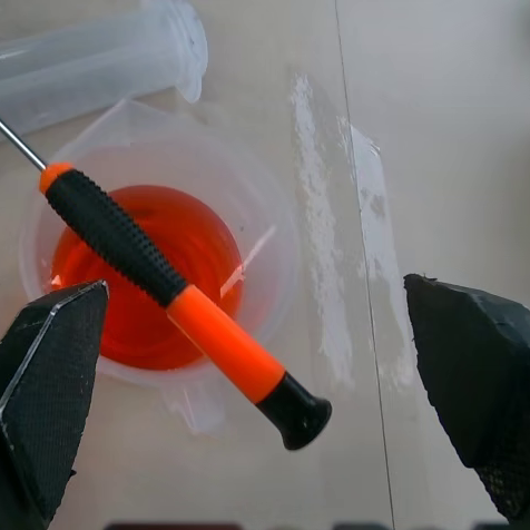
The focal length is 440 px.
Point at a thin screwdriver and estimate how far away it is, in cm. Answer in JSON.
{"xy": [198, 320], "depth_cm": 11.1}
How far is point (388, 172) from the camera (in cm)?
24.4
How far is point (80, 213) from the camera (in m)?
0.112
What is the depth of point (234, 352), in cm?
10.9
